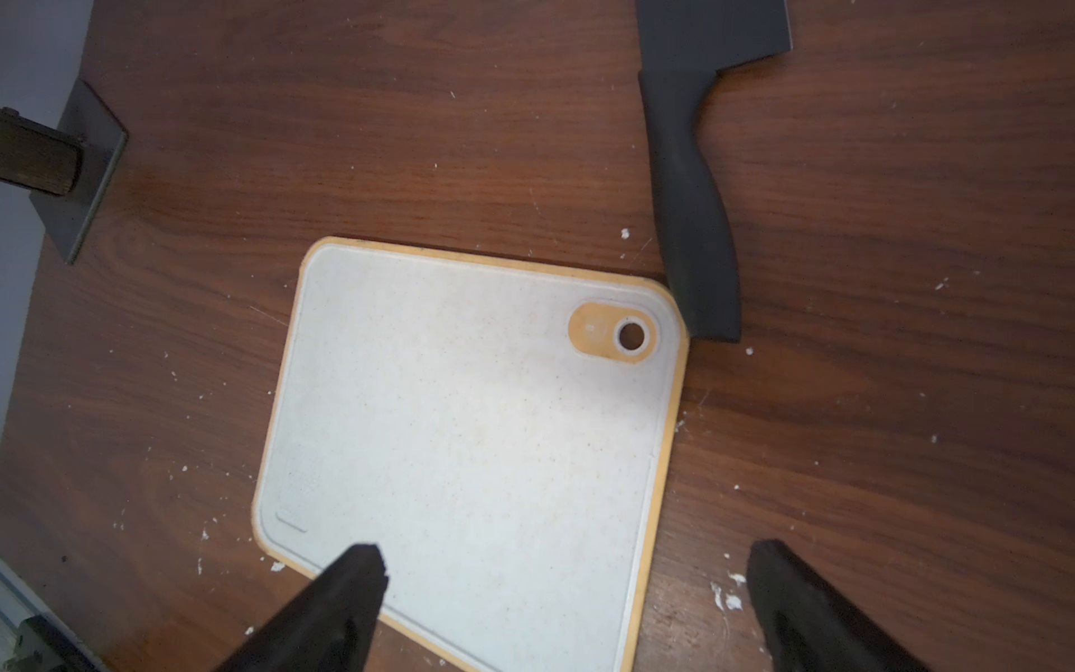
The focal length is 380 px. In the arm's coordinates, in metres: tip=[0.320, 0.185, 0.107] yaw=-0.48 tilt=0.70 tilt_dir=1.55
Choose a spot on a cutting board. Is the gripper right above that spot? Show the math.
Cutting board: pixel (472, 425)
Where the gripper would land: (616, 481)
Gap right in the image ~ -0.078 m
Gap up in the image ~ 0.022 m
Image right, in the arm's axes = (cos(yaw), sin(yaw)) = (cos(-0.48), sin(-0.48)) = (0.887, -0.462)
Image up, in the arm's axes = (-sin(yaw), cos(yaw)) = (0.462, 0.887)
Move = gap right * image right + gap up * image up = -0.078 * (0.887, -0.462) + 0.022 * (0.462, 0.887) = (-0.059, 0.056) m
New position = tip + move = (0.320, 0.185) + (-0.059, 0.056) = (0.261, 0.241) m
Distance to move = sqrt((-0.059)**2 + 0.056**2) = 0.081 m
Lined up (within 0.02 m)? 0.081 >= 0.02, so no
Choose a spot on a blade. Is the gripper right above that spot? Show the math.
Blade: pixel (696, 36)
Where the gripper would land: (616, 481)
Gap right in the image ~ 0.044 m
Gap up in the image ~ 0.201 m
Image right, in the arm's axes = (cos(yaw), sin(yaw)) = (cos(-0.48), sin(-0.48)) = (0.887, -0.462)
Image up, in the arm's axes = (-sin(yaw), cos(yaw)) = (0.462, 0.887)
Move = gap right * image right + gap up * image up = 0.044 * (0.887, -0.462) + 0.201 * (0.462, 0.887) = (0.132, 0.158) m
New position = tip + move = (0.320, 0.185) + (0.132, 0.158) = (0.452, 0.343) m
Distance to move = sqrt(0.132**2 + 0.158**2) = 0.206 m
Lined up (within 0.02 m)? 0.206 >= 0.02, so no
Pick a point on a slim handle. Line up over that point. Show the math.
Slim handle: pixel (688, 208)
Where the gripper would land: (616, 481)
Gap right in the image ~ 0.037 m
Gap up in the image ~ 0.116 m
Image right, in the arm's axes = (cos(yaw), sin(yaw)) = (cos(-0.48), sin(-0.48)) = (0.887, -0.462)
Image up, in the arm's axes = (-sin(yaw), cos(yaw)) = (0.462, 0.887)
Move = gap right * image right + gap up * image up = 0.037 * (0.887, -0.462) + 0.116 * (0.462, 0.887) = (0.086, 0.086) m
New position = tip + move = (0.320, 0.185) + (0.086, 0.086) = (0.406, 0.271) m
Distance to move = sqrt(0.086**2 + 0.086**2) = 0.122 m
Lined up already (within 0.02 m)? 0.122 >= 0.02, so no
